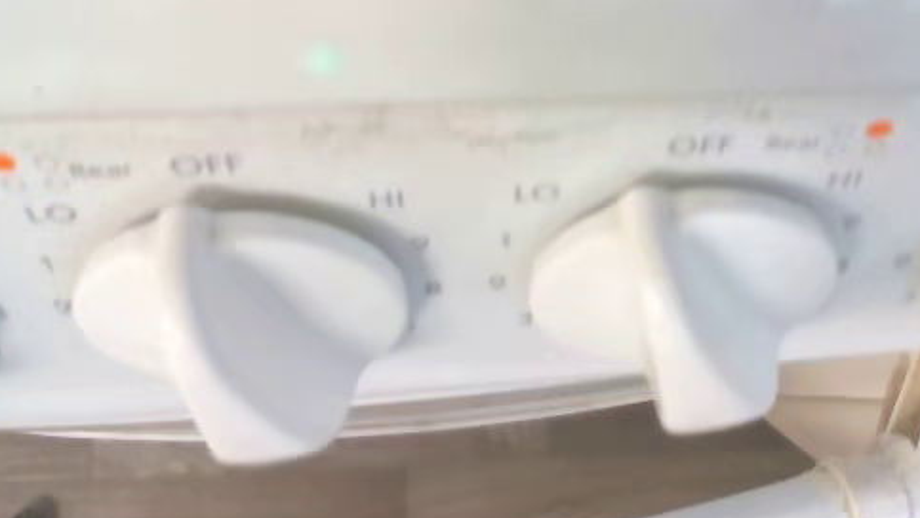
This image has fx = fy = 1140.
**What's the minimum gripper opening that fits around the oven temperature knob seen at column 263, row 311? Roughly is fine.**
approx. 30mm

